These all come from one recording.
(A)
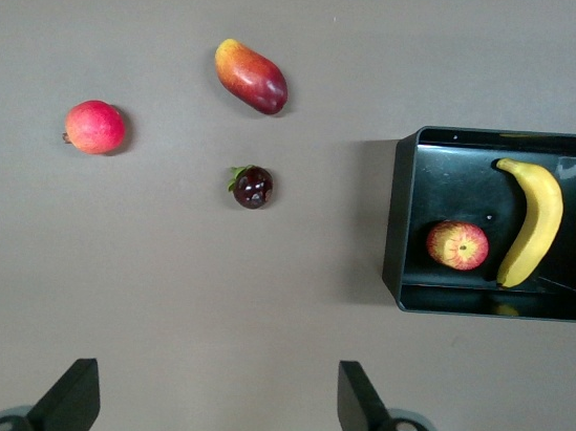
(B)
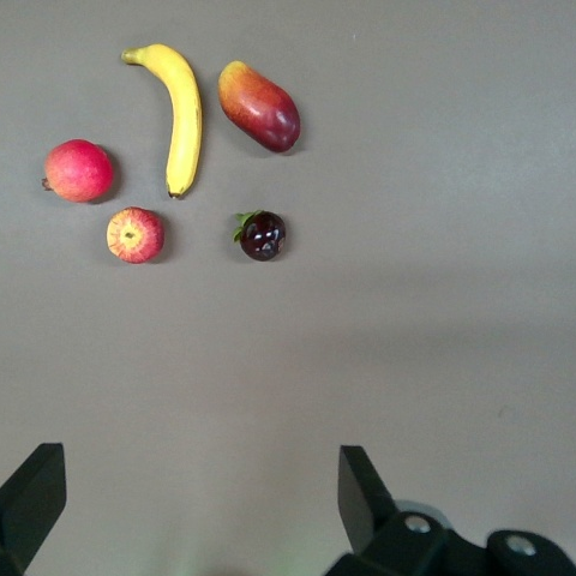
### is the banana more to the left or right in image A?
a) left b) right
b

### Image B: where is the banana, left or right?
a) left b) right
a

